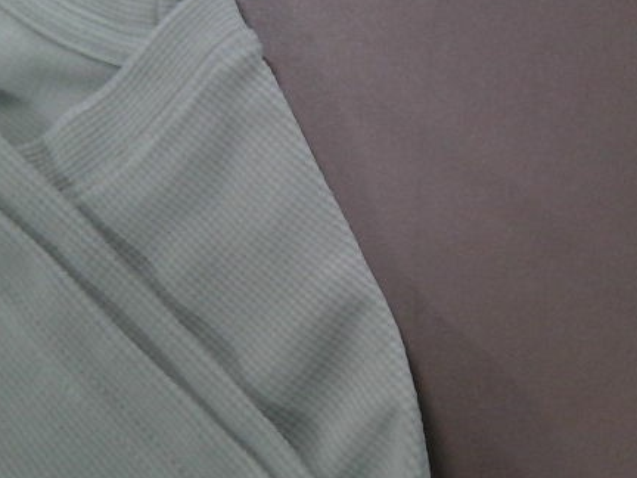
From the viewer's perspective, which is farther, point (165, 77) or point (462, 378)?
point (165, 77)

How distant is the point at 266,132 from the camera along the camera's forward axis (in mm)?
183

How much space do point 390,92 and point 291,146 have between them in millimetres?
30

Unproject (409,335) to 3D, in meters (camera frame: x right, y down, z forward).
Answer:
(0.023, 0.024, 0.171)

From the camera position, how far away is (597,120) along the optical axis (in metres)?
0.170

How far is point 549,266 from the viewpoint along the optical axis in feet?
0.547

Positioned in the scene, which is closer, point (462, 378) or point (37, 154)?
point (462, 378)

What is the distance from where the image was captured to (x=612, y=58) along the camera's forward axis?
17.2 centimetres

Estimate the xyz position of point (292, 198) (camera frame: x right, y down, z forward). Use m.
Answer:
(-0.007, -0.011, 0.179)

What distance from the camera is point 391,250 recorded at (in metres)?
0.174

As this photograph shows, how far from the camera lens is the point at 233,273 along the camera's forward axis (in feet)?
0.588

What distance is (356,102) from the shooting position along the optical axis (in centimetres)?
18.0

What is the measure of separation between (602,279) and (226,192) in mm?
98

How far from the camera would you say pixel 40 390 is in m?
0.183

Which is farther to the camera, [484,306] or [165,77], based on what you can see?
[165,77]

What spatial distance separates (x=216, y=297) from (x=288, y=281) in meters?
0.020

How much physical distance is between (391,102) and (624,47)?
0.060 metres

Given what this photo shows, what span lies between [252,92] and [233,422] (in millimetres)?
87

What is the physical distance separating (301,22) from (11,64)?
0.276 ft

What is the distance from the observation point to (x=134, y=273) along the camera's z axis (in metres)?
0.184

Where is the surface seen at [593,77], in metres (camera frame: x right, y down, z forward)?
(0.070, -0.041, 0.172)
